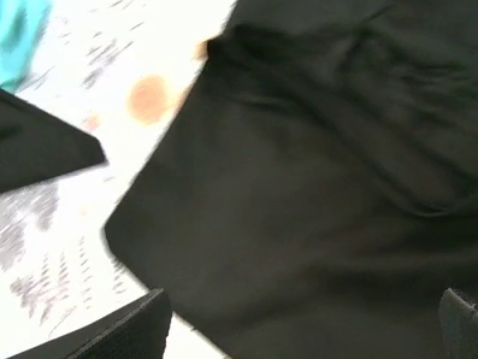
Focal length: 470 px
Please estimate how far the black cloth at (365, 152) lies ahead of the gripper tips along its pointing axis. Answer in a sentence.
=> The approach depth from the fingertips to the black cloth at (365, 152) is about 12.5 centimetres.
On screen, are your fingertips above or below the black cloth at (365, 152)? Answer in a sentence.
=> The fingertips appear below the black cloth at (365, 152) in the photo.
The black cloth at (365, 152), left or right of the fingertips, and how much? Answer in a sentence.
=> The left/right gap between the gripper fingers and the black cloth at (365, 152) measures 3.2 centimetres right.
